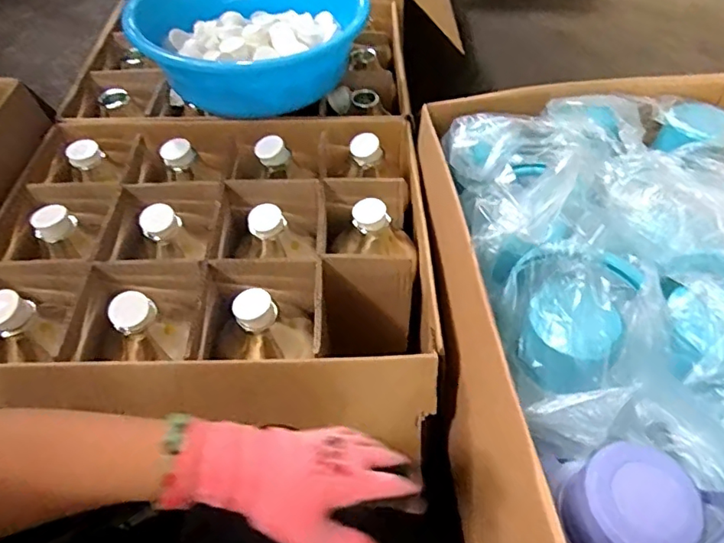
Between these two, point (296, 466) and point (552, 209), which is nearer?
point (296, 466)

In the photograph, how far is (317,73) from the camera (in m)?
0.85

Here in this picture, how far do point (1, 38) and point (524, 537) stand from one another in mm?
2044

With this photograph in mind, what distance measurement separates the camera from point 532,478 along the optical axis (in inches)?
20.93

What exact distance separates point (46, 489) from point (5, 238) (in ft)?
1.86

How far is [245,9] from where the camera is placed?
101.4 cm

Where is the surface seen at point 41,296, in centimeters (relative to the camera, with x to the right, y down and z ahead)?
(-42.8, 3.1, 74.6)

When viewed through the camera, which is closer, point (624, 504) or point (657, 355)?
point (624, 504)

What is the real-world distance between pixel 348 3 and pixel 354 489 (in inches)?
37.91

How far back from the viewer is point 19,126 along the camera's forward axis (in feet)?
2.65

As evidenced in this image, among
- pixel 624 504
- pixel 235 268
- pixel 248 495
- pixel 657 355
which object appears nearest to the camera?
pixel 248 495

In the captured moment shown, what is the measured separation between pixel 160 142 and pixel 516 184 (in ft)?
1.87

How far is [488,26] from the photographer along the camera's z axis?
178.0 cm

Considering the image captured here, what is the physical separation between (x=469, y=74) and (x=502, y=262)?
119.1 cm

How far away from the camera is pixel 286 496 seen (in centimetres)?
35.6

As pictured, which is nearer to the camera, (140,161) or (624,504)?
(624,504)

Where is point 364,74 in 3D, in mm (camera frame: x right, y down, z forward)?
(5, -377, 1016)

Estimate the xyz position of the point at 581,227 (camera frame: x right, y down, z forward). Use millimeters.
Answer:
(241, -49, 585)

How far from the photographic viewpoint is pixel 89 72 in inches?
39.94

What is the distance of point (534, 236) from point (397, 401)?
0.24 metres

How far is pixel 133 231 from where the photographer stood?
0.79 meters

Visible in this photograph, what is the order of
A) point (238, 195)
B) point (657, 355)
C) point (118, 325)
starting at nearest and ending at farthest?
1. point (657, 355)
2. point (118, 325)
3. point (238, 195)

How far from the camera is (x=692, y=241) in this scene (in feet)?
1.89
